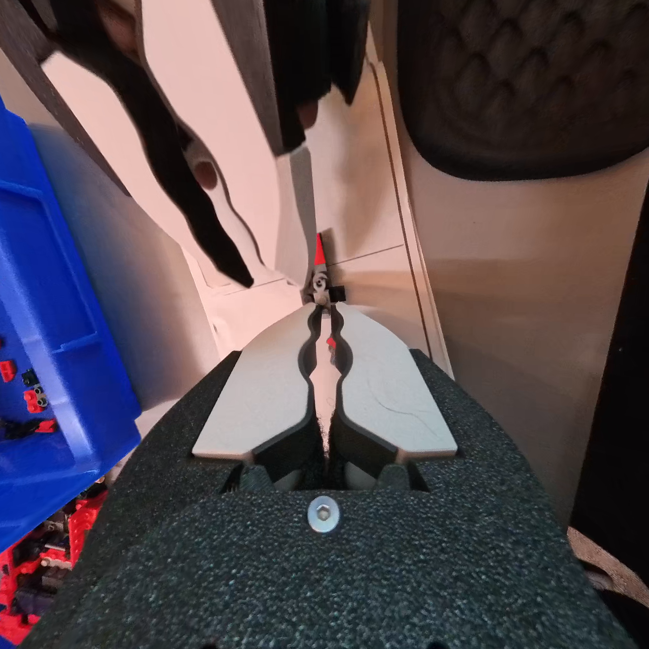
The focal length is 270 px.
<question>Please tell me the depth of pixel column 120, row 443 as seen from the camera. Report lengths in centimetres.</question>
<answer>About 14.4cm from the camera.</answer>
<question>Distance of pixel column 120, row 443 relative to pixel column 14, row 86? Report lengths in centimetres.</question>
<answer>~20.9cm</answer>
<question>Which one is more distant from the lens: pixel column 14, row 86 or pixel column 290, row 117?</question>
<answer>Pixel column 14, row 86 sits farther back.</answer>
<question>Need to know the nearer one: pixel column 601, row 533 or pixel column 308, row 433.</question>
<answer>Pixel column 308, row 433 is the nearer one.</answer>
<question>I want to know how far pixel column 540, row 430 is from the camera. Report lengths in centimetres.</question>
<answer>It's about 15.8cm away.</answer>
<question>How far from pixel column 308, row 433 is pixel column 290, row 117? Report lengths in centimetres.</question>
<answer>Approximately 8.2cm.</answer>
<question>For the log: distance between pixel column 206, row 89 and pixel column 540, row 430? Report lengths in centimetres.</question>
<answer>About 21.5cm, straight-line.</answer>
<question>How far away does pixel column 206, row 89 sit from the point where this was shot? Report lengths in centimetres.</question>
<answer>Pixel column 206, row 89 sits about 6.8cm away.</answer>
